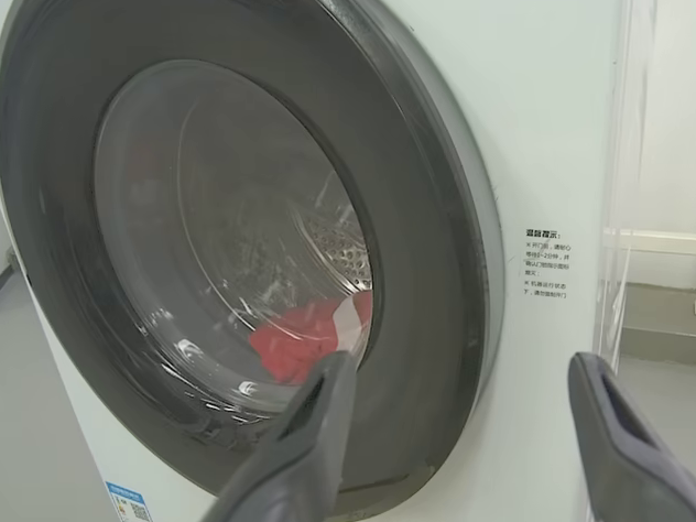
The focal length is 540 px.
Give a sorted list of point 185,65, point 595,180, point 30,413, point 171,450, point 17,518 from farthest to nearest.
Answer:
1. point 30,413
2. point 17,518
3. point 171,450
4. point 185,65
5. point 595,180

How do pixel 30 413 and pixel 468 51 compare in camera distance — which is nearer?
pixel 468 51

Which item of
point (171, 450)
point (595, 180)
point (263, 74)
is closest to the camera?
point (595, 180)

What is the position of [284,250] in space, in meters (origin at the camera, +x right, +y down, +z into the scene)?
(-0.066, -0.010, 0.595)

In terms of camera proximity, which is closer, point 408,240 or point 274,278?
point 408,240

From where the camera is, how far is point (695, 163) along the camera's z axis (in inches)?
45.77

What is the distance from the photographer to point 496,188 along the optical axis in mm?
357

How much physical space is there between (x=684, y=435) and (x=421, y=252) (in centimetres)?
84.1

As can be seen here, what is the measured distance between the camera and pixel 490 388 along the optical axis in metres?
0.406

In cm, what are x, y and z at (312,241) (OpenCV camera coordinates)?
(-3.6, -1.9, 56.8)

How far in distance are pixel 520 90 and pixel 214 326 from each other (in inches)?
17.25

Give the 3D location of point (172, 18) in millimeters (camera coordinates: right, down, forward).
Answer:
(-116, -162, 407)

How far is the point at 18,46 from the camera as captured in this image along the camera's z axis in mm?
492

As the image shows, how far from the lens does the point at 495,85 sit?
33.6 cm

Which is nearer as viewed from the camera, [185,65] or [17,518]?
[185,65]

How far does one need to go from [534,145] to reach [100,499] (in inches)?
37.23

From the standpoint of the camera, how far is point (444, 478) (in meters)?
0.457

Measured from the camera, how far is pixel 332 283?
583 millimetres

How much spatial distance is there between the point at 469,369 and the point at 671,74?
1.144 metres

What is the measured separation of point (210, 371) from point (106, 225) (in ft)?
0.581

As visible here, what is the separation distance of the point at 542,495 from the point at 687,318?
966mm

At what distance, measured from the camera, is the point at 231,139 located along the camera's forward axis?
1.782 ft

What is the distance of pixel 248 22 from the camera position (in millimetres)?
368
